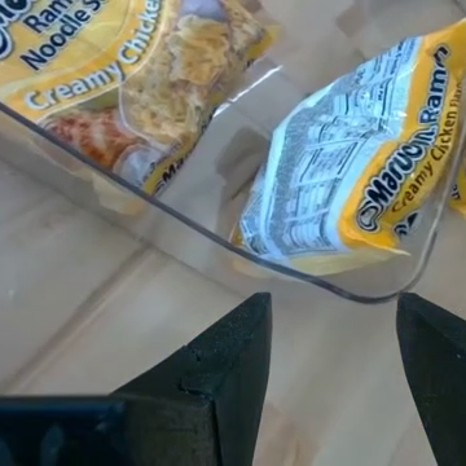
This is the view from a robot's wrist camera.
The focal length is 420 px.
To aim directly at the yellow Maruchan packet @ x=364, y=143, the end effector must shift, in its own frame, up.
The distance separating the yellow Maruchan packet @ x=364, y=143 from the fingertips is 86 millimetres.
